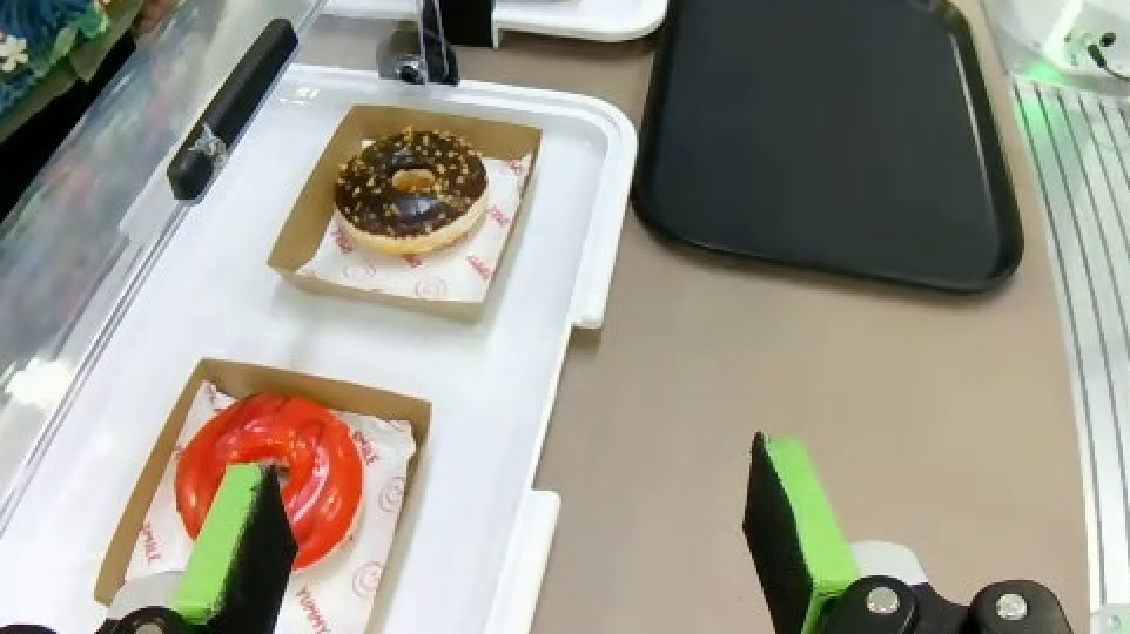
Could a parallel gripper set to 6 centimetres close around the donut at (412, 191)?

nope

